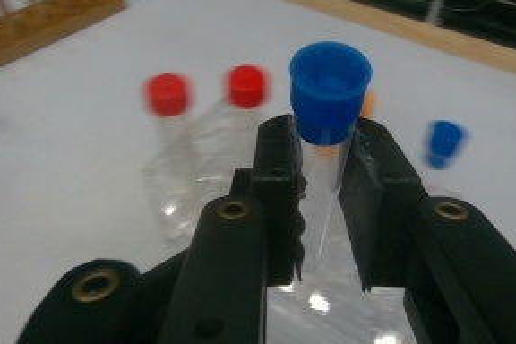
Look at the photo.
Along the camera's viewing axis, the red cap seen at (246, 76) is 0.18 m out.
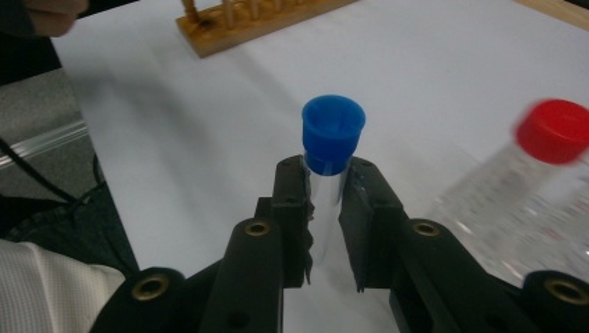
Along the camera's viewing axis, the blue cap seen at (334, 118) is 0.07 m out.
